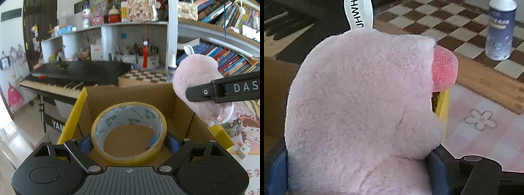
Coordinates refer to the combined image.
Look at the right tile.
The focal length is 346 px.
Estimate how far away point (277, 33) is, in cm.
58.6
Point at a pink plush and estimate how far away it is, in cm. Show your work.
Position in the image: (365, 119)
Opposite edges: (284, 122), (438, 147)
Size in pixels = sqrt((438 - 284)**2 + (147 - 122)**2) = 156 px
Actual size ~ 5.5 cm
Distance from the camera = focal length * actual size / size in pixels = 346 * 5.5 / 156 = 12.2 cm
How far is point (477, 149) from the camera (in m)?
0.347
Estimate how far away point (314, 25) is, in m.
0.572
